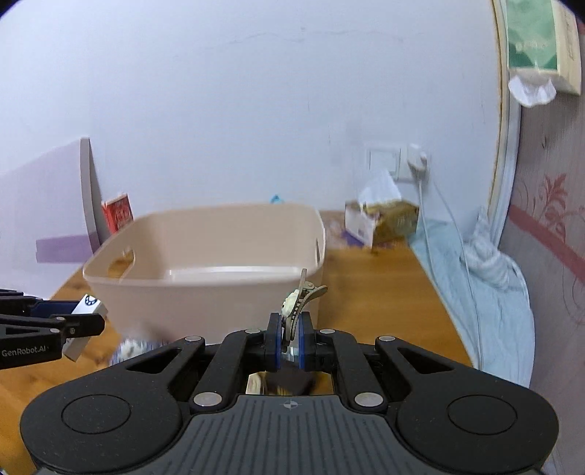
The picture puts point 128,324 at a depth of 281mm.
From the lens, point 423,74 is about 494mm away.
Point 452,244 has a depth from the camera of 590mm.
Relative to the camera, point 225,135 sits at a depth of 610mm.
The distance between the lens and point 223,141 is 618mm.
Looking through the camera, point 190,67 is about 517mm away.
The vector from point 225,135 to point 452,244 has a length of 620mm.
